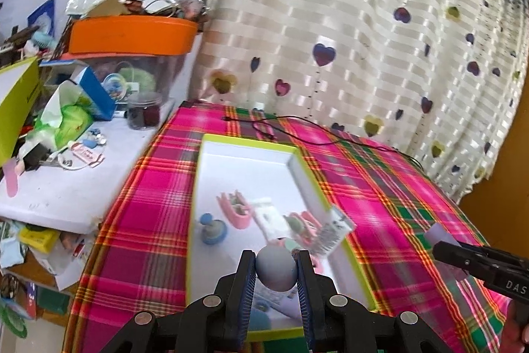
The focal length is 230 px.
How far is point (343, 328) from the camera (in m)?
0.063
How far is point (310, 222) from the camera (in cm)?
25.6
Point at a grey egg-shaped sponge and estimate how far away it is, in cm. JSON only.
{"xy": [276, 269], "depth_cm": 10.4}
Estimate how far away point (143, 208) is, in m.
0.226
